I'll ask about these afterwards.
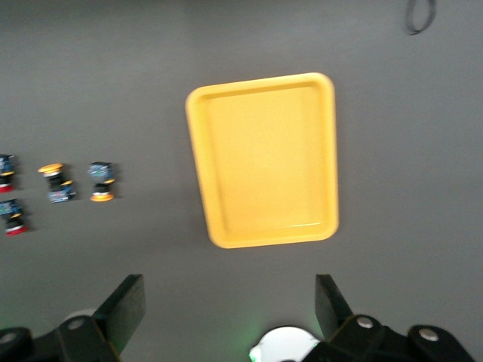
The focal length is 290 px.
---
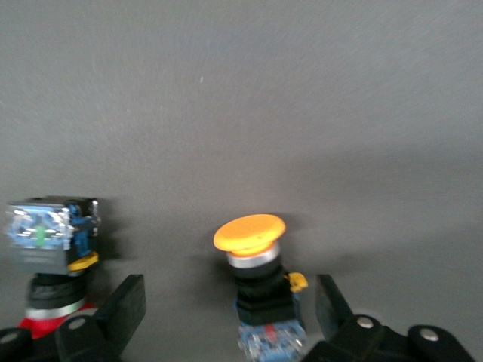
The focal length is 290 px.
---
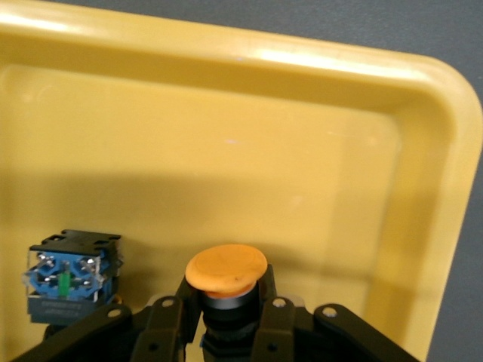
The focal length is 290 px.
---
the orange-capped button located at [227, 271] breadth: 3.7 cm.
